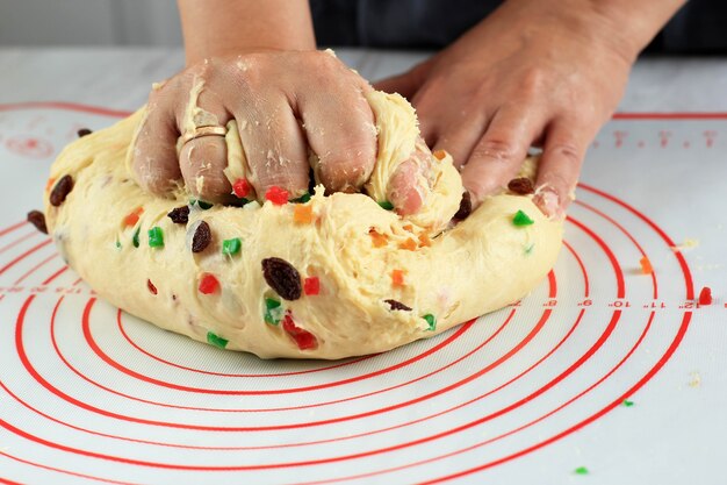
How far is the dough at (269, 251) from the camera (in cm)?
43.2
